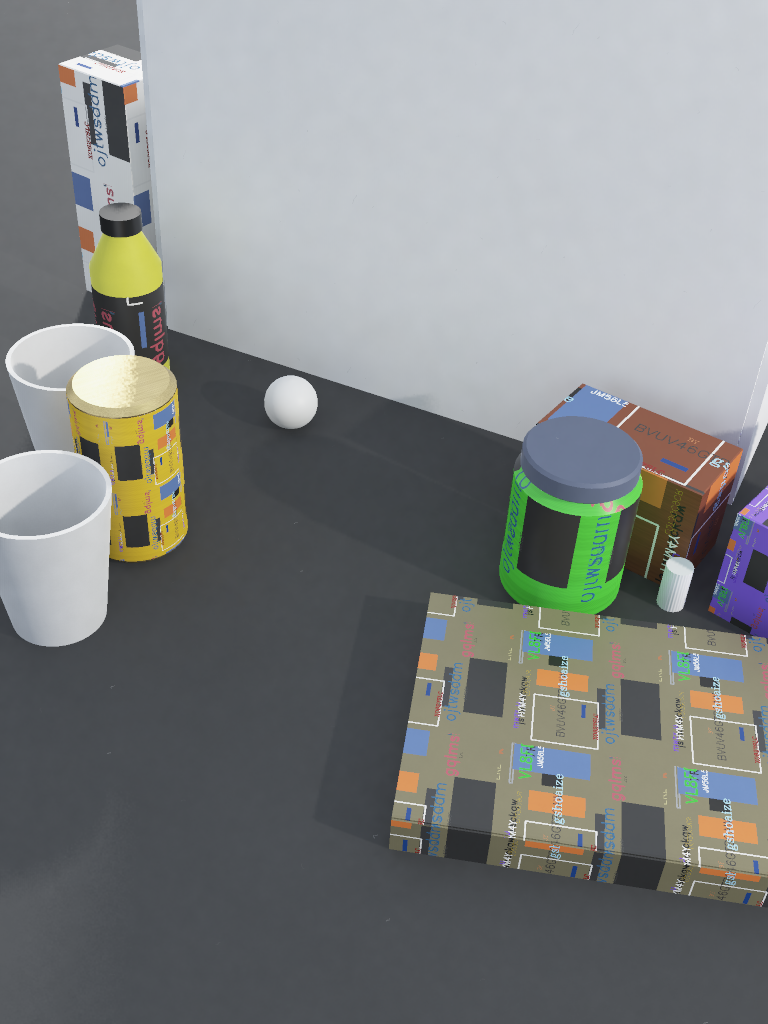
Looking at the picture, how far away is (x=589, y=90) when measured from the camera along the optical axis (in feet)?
2.386

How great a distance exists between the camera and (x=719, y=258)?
750 mm

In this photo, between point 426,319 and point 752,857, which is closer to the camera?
point 752,857

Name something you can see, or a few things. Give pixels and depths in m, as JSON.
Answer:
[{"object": "can", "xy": [133, 450], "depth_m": 0.715}, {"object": "ball", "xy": [290, 402], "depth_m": 0.871}]

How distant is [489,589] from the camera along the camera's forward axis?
2.534 ft

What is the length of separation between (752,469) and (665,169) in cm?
25.6

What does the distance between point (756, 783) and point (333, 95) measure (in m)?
0.516

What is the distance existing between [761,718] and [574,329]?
301mm

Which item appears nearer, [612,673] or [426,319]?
[612,673]

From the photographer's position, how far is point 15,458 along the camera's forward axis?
701 millimetres

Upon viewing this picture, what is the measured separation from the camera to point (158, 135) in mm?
894

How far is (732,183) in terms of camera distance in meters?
0.720

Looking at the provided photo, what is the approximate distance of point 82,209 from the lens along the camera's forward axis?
0.991 metres

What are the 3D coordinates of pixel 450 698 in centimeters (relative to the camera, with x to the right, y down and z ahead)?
(3.7, 10.4, 66.5)

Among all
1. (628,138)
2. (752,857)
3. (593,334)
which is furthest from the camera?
(593,334)

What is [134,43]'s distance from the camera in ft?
5.045

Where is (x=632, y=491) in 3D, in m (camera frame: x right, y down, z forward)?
(0.147, -0.012, 0.707)

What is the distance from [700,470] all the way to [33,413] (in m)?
0.428
